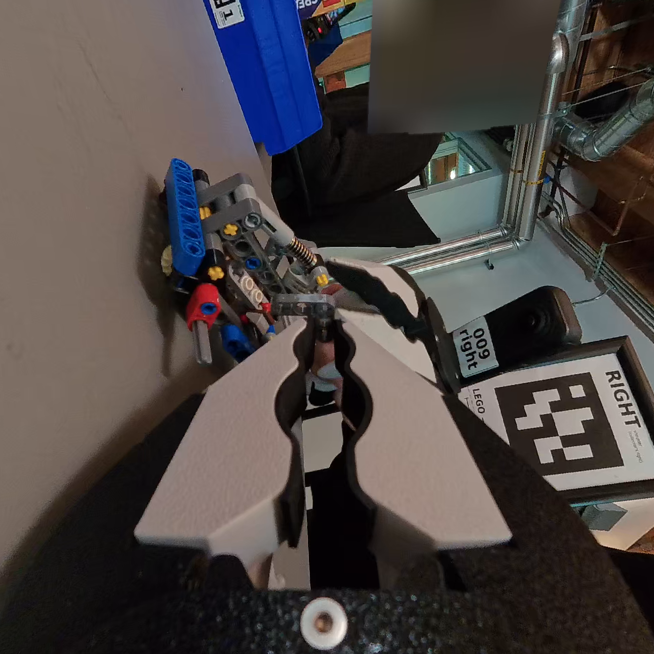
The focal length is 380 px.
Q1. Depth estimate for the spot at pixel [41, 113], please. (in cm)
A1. Its depth is about 10.2 cm.

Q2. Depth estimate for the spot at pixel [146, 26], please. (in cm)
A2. Its depth is about 19.2 cm.

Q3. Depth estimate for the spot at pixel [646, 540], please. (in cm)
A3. Its depth is about 382.9 cm.

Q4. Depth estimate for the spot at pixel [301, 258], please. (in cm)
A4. Its depth is about 15.8 cm.

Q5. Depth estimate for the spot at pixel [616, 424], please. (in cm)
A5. Its depth is about 57.8 cm.

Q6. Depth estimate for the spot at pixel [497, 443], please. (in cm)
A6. Its depth is about 8.1 cm.

